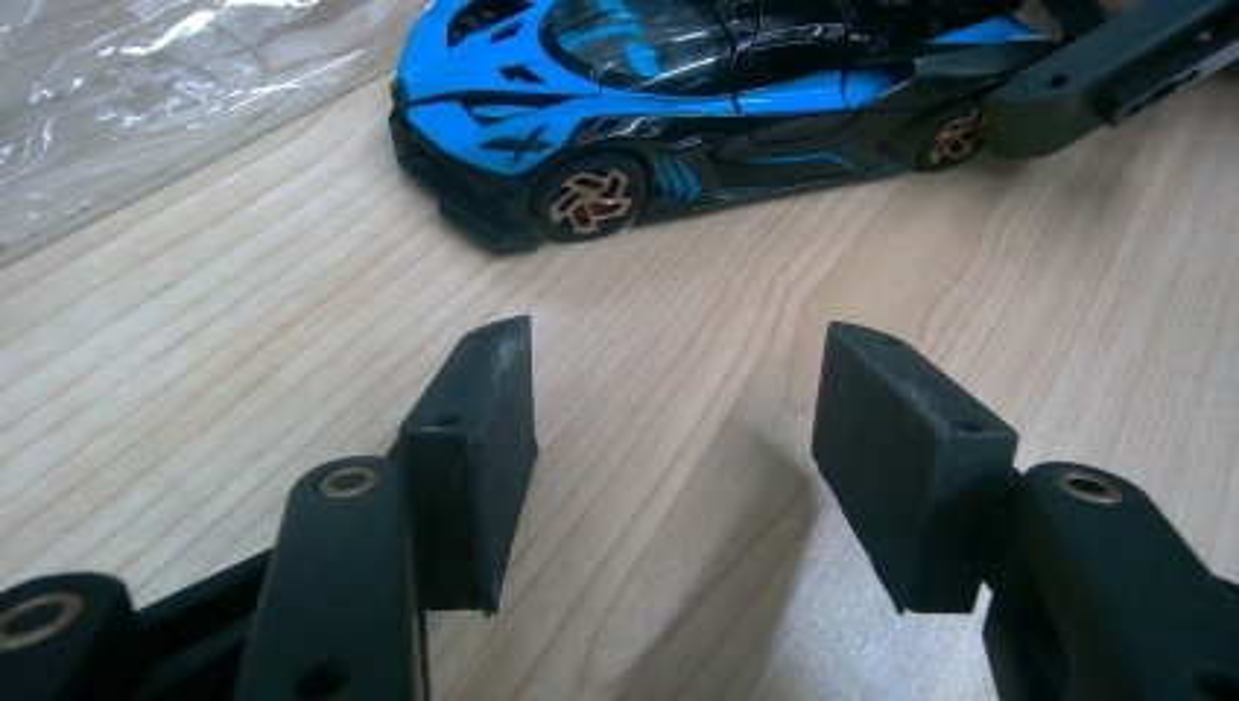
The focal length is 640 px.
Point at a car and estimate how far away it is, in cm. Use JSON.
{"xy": [594, 112], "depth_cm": 12.1}
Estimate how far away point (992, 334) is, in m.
0.130
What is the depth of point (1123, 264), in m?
0.144
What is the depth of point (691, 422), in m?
0.114
